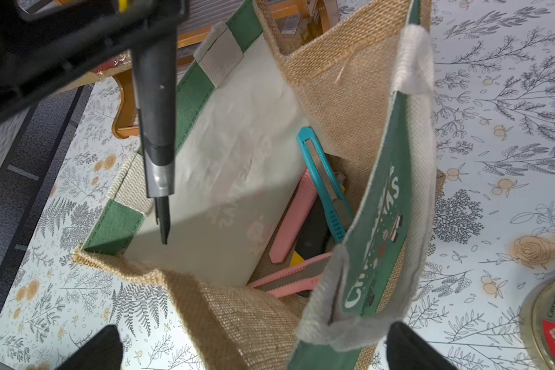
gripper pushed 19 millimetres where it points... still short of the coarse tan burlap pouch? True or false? true
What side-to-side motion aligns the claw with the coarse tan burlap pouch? 7 millimetres left
